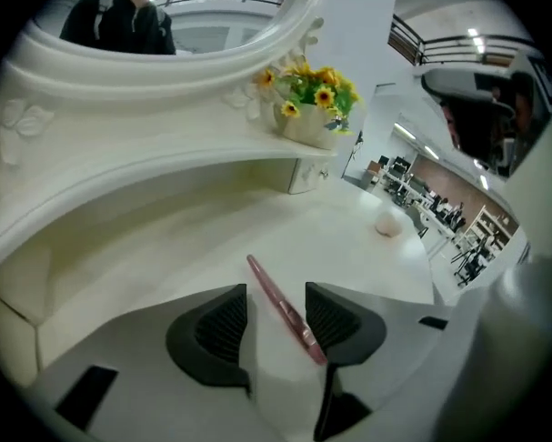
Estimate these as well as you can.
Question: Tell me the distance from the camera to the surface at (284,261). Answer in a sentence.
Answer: The z-distance from the camera to the surface at (284,261) is 0.143 metres.

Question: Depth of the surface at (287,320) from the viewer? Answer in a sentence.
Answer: In this image, the depth of the surface at (287,320) is roughly 0.097 metres.

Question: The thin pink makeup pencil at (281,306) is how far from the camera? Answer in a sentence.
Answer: The scene depth at the thin pink makeup pencil at (281,306) is 0.103 metres.

